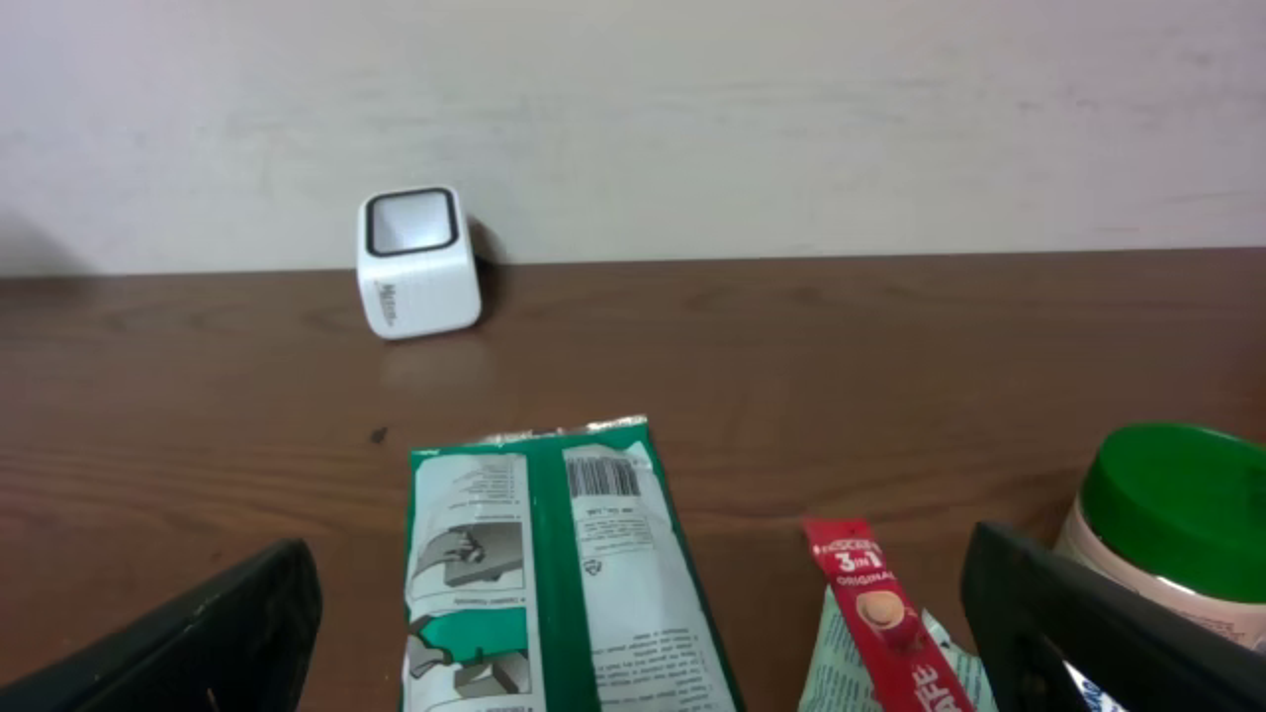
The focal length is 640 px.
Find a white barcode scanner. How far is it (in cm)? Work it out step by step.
Pixel: (416, 256)
Opposite edges: (359, 271), (472, 253)
Size in pixels = √((472 − 359)² + (271 − 253)²) = 114 px
Physical size ≈ 8.5 cm
Distance from the camera = focal length × physical size ÷ size in pixels = 640 × 8.5 ÷ 114 = 47.7 cm
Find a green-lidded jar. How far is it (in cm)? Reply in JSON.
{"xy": [1168, 517], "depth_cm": 20.9}
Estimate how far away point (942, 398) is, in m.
0.408
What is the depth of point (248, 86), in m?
0.561
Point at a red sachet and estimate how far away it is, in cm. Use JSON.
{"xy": [912, 673], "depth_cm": 21.9}
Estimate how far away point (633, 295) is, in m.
0.556
